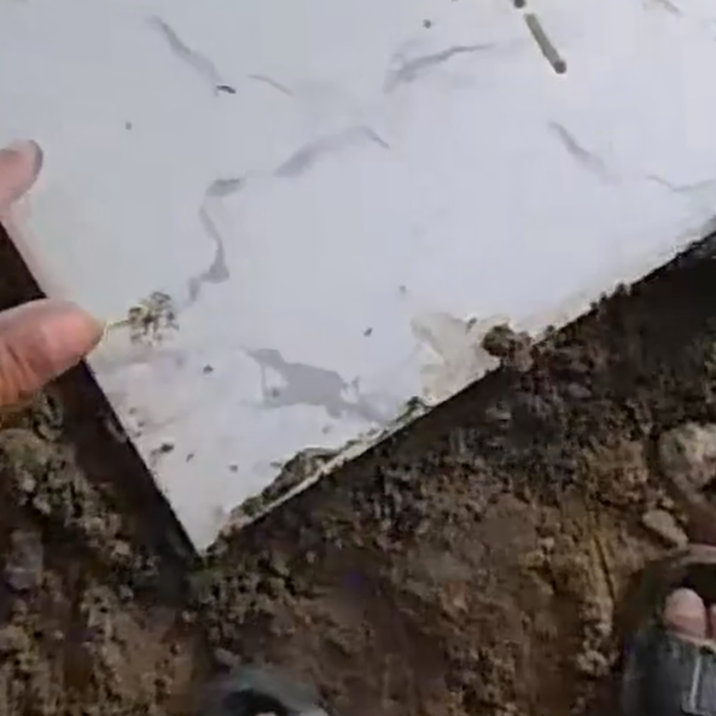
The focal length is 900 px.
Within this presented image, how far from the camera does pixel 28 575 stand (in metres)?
0.539

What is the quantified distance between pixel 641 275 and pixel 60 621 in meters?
0.387

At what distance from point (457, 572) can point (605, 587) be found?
0.298 feet

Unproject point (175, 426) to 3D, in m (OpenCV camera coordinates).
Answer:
(-0.100, 0.036, 0.523)

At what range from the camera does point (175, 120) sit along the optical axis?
516 mm

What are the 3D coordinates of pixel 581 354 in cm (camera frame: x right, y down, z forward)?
(13.8, -0.4, 54.3)

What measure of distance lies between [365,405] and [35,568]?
0.668 feet

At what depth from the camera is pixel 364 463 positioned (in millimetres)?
546

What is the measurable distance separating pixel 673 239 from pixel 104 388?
34.1 cm

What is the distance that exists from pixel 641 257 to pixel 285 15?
0.257 meters

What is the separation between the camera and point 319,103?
518 mm

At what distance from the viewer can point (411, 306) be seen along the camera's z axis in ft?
1.708

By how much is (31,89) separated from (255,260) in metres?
0.159

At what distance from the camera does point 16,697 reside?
550mm

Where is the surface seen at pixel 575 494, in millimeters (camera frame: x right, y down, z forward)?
(134, 81, 549)

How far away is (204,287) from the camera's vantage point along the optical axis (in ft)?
1.702

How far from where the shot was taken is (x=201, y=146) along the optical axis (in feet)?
1.691

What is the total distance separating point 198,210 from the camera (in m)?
0.517
